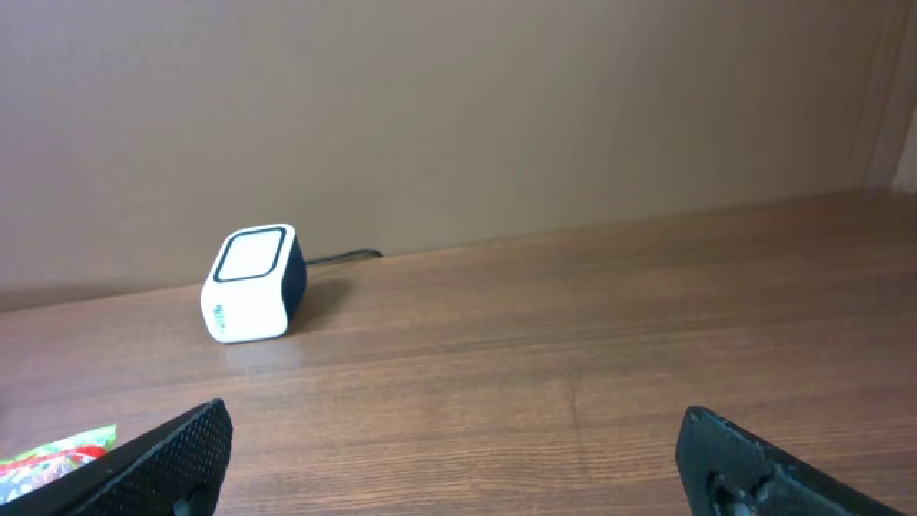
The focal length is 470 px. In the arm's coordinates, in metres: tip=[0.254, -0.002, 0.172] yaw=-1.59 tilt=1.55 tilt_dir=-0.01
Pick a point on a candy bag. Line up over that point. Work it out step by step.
Candy bag: pixel (50, 455)
Spot straight below the gripper: below the image
Offset right in the image: about -0.329 m
Offset up in the image: about 0.171 m
Image right, in the arm's axes = (cos(yaw), sin(yaw)) = (cos(-1.59), sin(-1.59)) = (-0.019, -1.000)
Image up, in the arm's axes = (-sin(yaw), cos(yaw)) = (1.000, -0.019)
Move = offset right * image right + offset up * image up = -0.329 * (-0.019, -1.000) + 0.171 * (1.000, -0.019) = (0.177, 0.326) m
Goal = tip + move = (0.254, -0.002) + (0.177, 0.326) = (0.431, 0.324) m
Length of the move = sqrt(0.177^2 + 0.326^2) = 0.371 m
Lined up to begin with (within 0.02 m)? 0.371 >= 0.02, so no
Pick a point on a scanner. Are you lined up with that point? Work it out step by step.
Scanner: pixel (255, 283)
Spot straight below the gripper: below the image
Offset right in the image: about -0.232 m
Offset up in the image: about 0.349 m
Image right, in the arm's axes = (cos(yaw), sin(yaw)) = (cos(-1.59), sin(-1.59)) = (-0.019, -1.000)
Image up, in the arm's axes = (-sin(yaw), cos(yaw)) = (1.000, -0.019)
Move = offset right * image right + offset up * image up = -0.232 * (-0.019, -1.000) + 0.349 * (1.000, -0.019) = (0.353, 0.225) m
Goal = tip + move = (0.254, -0.002) + (0.353, 0.225) = (0.607, 0.223) m
Length of the move = sqrt(0.353^2 + 0.225^2) = 0.419 m
Lined up (within 0.02 m)? 0.419 >= 0.02, so no
